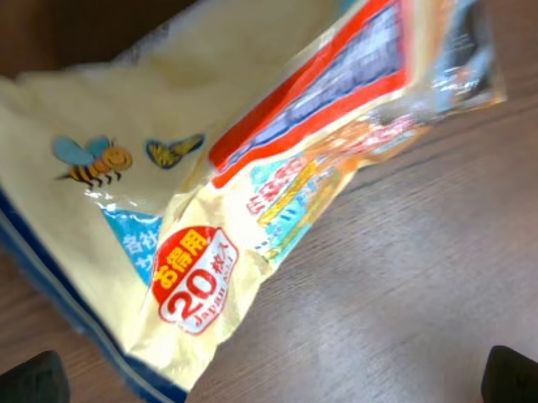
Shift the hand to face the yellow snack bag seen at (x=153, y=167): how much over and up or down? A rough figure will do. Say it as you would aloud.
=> left: thirty-four millimetres; up: thirty-four millimetres
